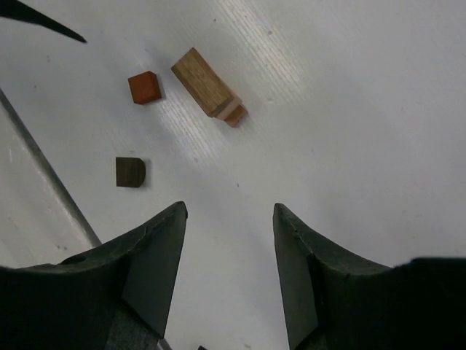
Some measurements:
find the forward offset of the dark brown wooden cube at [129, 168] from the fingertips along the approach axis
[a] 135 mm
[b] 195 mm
a
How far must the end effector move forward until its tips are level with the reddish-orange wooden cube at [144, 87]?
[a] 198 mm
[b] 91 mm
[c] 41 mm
a
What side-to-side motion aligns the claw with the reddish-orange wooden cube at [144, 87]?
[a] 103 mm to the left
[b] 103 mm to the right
a
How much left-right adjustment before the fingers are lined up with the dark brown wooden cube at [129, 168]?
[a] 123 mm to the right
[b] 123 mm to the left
b
